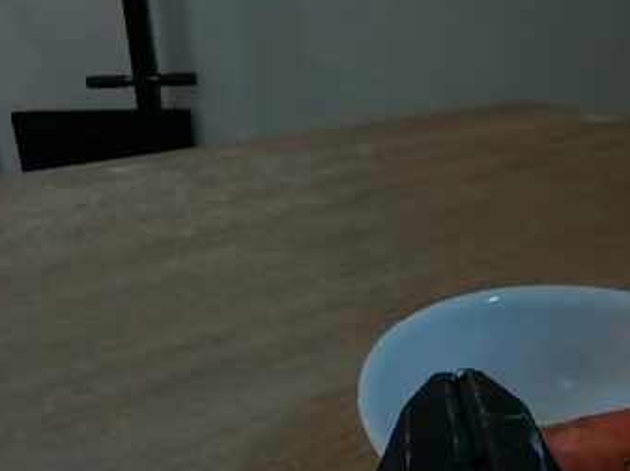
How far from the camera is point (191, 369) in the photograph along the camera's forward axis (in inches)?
13.48

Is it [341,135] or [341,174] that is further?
[341,135]

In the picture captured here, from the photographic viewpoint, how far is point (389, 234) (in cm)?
50.1

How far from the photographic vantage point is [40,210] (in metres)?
0.576

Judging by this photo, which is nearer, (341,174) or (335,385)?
(335,385)

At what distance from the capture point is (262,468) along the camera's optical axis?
0.272 meters

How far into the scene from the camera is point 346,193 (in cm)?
59.0

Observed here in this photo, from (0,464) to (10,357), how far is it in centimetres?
8.8

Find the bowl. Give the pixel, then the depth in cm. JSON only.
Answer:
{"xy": [625, 354], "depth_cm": 27.9}

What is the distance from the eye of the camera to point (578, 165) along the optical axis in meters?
0.654

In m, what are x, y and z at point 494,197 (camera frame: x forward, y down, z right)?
(0.570, -0.029, 0.138)

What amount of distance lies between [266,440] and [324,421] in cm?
2.5

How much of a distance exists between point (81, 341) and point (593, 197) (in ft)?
1.291

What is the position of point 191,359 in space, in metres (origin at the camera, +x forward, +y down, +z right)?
(0.352, 0.059, -0.057)

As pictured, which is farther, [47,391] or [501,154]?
[501,154]

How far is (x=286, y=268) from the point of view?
451 mm

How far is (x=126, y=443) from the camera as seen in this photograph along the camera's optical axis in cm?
29.1

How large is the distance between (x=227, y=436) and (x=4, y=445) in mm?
85
